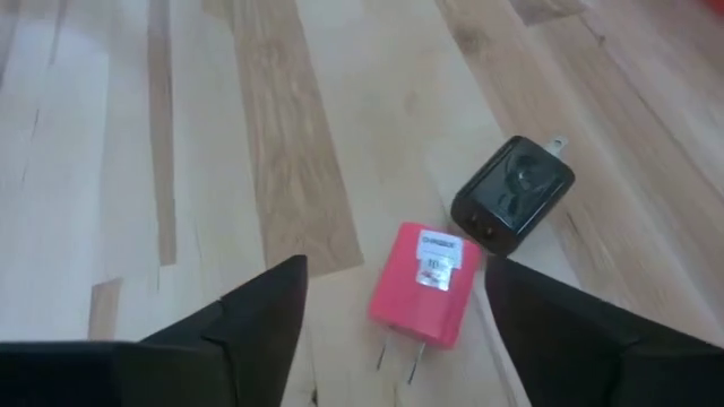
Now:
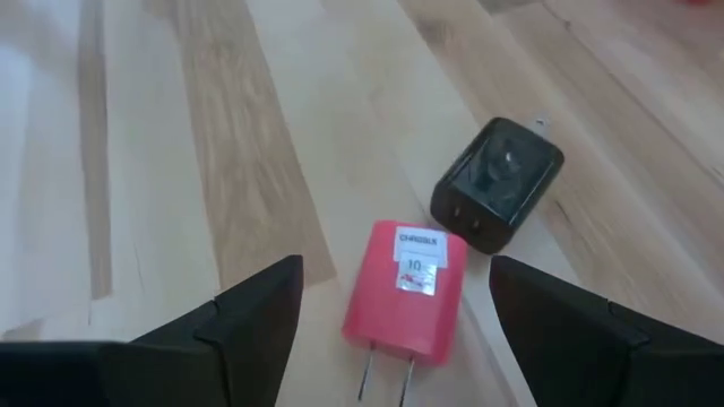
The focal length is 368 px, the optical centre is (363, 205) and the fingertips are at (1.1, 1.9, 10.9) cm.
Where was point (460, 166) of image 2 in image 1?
[479, 178]
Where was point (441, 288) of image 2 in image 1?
[454, 285]
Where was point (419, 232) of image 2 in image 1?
[439, 236]
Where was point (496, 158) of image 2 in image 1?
[511, 174]
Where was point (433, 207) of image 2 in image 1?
[454, 211]
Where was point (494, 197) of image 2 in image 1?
[507, 209]
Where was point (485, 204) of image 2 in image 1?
[498, 214]
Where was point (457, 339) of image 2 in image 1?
[464, 329]
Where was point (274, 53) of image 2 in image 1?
[320, 56]
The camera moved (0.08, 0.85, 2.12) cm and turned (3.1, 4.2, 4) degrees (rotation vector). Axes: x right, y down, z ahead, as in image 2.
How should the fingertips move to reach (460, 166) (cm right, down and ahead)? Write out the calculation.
Match in image 1: (479, 178)
Lens distortion: small
Without the rotation = (479, 178) rotated by (-3.1, -4.2, -4) degrees = (448, 191)
Parallax in y = 191 - 166 = 25 px
Pixels from centre = 191 - 205 = -14 px
Depth = (focal length * move down - pixels from centre * move ahead) / parallax = (368 * 0.85 - (-14) * 2.12) / 25 = (312.8 - (-29.68)) / 25 = 342.48 / 25 = 13.7 cm
Right of the camera = (x - centre x) * depth / focal length = (460 - 363) * 13.7 / 368 = 3.6 cm
Down from the camera = (y - centre y) * depth / focal length = (166 - 205) * 13.7 / 368 = -1.5 cm
Offset = (right, down, depth) - fingertips = (3.6, -1.5, 13.7) - (1.1, 1.9, 10.9) = (2.5, -3.4, 2.8) cm
Would closing now pinch that exact spot? no
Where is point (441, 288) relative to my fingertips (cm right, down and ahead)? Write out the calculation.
Match in image 1: (454, 285)
Lens distortion: small
Without the rotation = (454, 285) rotated by (-3.1, -4.2, -4) degrees = (433, 299)
Parallax in y = 299 - 288 = 11 px
Pixels from centre = 299 - 205 = 94 px
Depth = (focal length * move down - pixels from centre * move ahead) / parallax = (368 * 0.85 - 94 * 2.12) / 11 = (312.8 - 199.28) / 11 = 113.52 / 11 = 10.3 cm
Right of the camera = (x - centre x) * depth / focal length = (441 - 363) * 10.3 / 368 = 2.2 cm
Down from the camera = (y - centre y) * depth / focal length = (288 - 205) * 10.3 / 368 = 2.3 cm
Offset = (right, down, depth) - fingertips = (2.2, 2.3, 10.3) - (1.1, 1.9, 10.9) = (1.1, 0.4, -0.6) cm
Would closing now pinch that exact spot? yes
